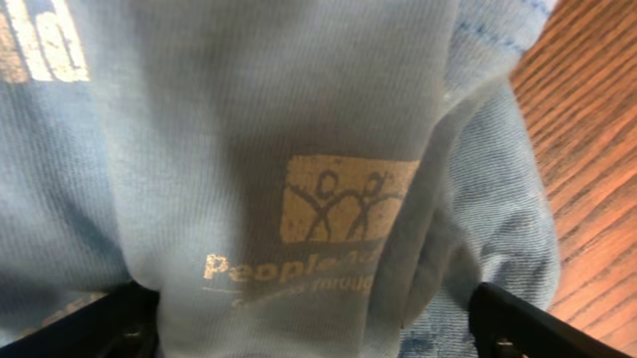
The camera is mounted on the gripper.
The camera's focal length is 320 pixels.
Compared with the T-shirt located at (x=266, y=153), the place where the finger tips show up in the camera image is lower.
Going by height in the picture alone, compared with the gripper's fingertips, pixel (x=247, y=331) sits lower.
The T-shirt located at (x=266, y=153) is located 5.0 cm from the end effector's fingertips.
